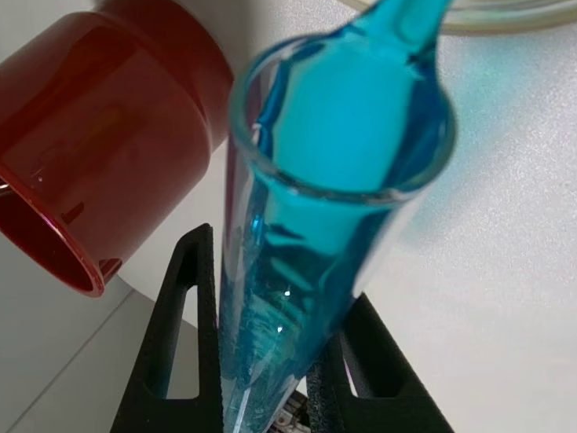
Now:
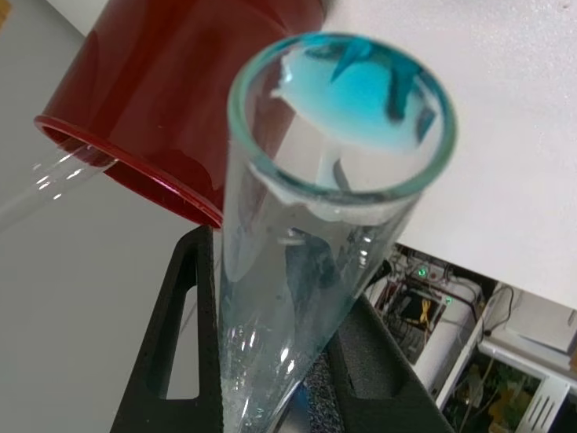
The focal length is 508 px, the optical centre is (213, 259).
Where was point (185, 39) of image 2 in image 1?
[104, 95]
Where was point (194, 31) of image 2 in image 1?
[115, 91]
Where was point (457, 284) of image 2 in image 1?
[301, 432]
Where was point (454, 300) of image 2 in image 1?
out of view
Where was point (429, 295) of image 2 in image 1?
out of view
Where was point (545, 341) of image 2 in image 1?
out of view
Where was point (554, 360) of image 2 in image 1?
out of view
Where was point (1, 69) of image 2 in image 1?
out of view
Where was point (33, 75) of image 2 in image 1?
out of view
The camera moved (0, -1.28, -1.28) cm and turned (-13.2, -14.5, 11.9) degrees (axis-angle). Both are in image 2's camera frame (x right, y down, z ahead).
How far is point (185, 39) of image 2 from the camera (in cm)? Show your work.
Match in image 1: (104, 95)
Lens distortion: small
Corrected for the turn = (104, 95) rotated by (13.2, 14.5, -11.9) degrees = (183, -23)
Shift in y = -23 − 39 = -62 px
Pixels from centre = -23 − 259 = -282 px
Depth = (focal length × move down − pixels from centre × move ahead) / shift = (508 × (-1.28) − (-282) × (-1.28)) / (-62) = (-650.24 − 360.96) / (-62) = -1011.2 / (-62) = 16.3 cm
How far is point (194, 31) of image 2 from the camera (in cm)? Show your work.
Match in image 1: (115, 91)
Lens distortion: small
Corrected for the turn = (115, 91) rotated by (13.2, 14.5, -11.9) degrees = (193, -32)
Shift in y = -32 − 31 = -63 px
Pixels from centre = -32 − 259 = -291 px
Depth = (focal length × move down − pixels from centre × move ahead) / shift = (508 × (-1.28) − (-291) × (-1.28)) / (-63) = (-650.24 − 372.48) / (-63) = -1022.72 / (-63) = 16.2 cm
